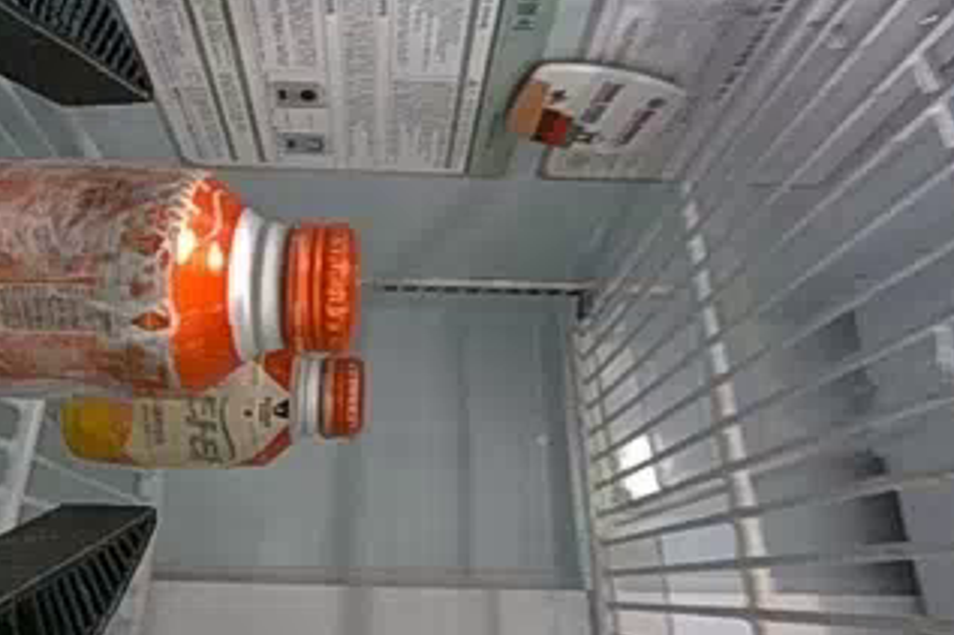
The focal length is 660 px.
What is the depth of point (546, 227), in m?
0.379
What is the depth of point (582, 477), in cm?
42.8
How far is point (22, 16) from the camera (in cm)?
13.4
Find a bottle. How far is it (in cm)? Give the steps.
Position in the image: (290, 398)
Edge pixels: (76, 454), (363, 386)
Size in pixels = √((363 − 76)² + (454 − 386)²) = 295 px
Physical size ≈ 12.7 cm
Depth = focal length × physical size ÷ size in pixels = 660 × 12.7 ÷ 295 = 28.4 cm
